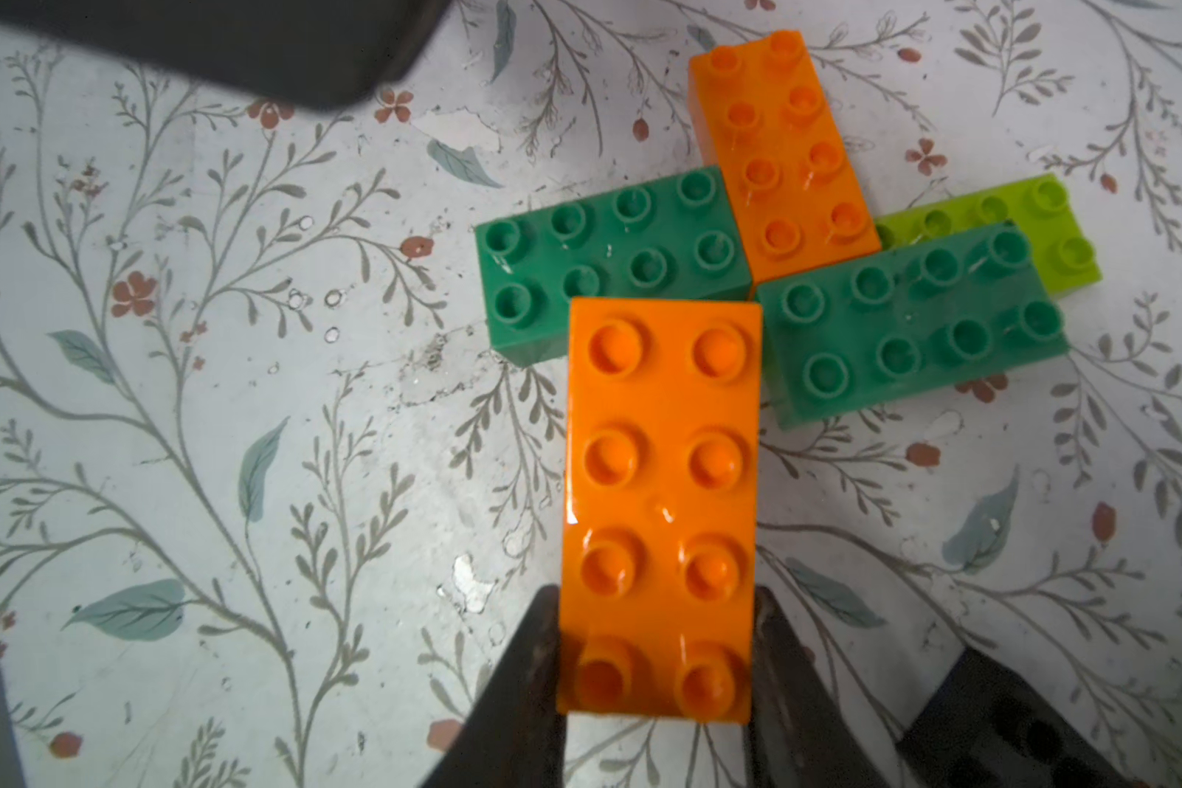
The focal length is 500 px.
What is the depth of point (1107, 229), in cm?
15.7
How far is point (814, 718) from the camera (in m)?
0.064
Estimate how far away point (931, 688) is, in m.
0.129
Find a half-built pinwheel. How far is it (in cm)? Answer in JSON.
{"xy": [783, 155], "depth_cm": 12.7}
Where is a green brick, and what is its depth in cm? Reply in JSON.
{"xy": [610, 246], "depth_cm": 12.4}
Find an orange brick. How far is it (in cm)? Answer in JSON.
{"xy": [660, 477], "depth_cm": 8.7}
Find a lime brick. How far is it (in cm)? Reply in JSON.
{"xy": [1048, 226], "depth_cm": 13.7}
